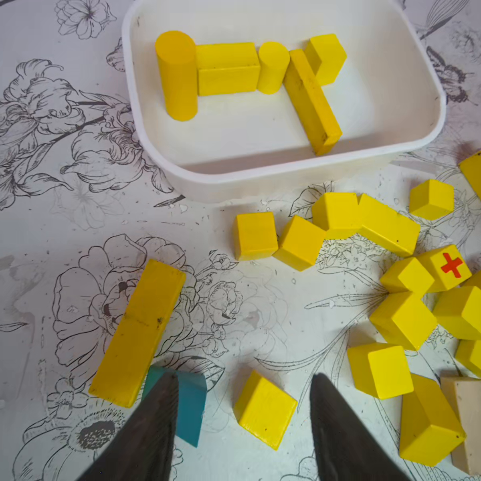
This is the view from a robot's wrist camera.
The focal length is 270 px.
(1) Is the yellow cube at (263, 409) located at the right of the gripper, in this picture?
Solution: Yes.
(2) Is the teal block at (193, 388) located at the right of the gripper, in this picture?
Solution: No.
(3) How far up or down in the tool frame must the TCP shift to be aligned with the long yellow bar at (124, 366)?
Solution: 0.067 m down.
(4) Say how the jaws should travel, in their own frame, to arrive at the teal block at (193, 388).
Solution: 0.033 m left / 0.066 m down / 0.047 m forward.
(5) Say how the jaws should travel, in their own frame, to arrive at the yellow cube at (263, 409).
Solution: 0.011 m right / 0.084 m down / 0.046 m forward.
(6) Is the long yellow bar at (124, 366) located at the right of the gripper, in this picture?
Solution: No.
